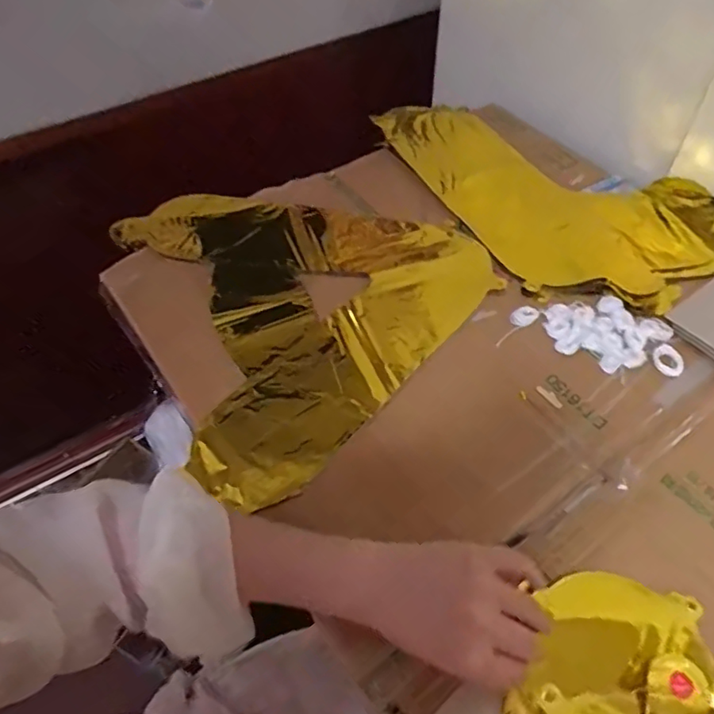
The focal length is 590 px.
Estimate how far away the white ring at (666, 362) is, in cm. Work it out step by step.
Endpoints: (667, 343), (667, 376)
True span ≈ 3.0 cm
Span in pixels = 376 - 343 = 33 px
Distance from the camera = focal length · true span / span in pixels = 590 · 3.0 / 33 = 53.6 cm
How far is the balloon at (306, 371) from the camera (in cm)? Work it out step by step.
Endpoints: (121, 247), (483, 247)
True span ≈ 36.9 cm
Span in pixels = 483 - 121 = 362 px
Distance from the camera = focal length · true span / span in pixels = 590 · 36.9 / 362 = 60.1 cm
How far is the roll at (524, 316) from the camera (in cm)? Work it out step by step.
Endpoints: (509, 316), (539, 316)
True span ≈ 2.9 cm
Span in pixels = 539 - 509 = 30 px
Distance from the camera = focal length · true span / span in pixels = 590 · 2.9 / 30 = 57.0 cm
